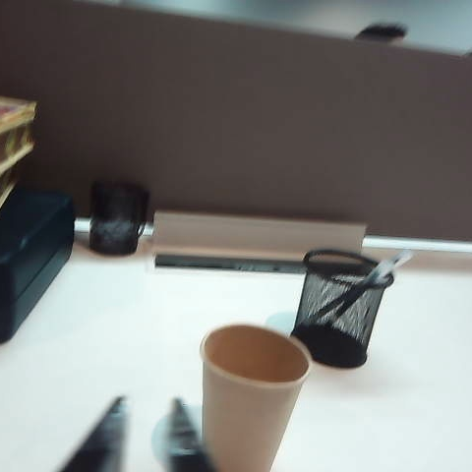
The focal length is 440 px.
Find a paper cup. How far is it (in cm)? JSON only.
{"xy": [253, 392], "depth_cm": 27.8}
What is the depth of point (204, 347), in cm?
31.0
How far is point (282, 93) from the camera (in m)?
0.704
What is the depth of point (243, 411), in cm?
28.6
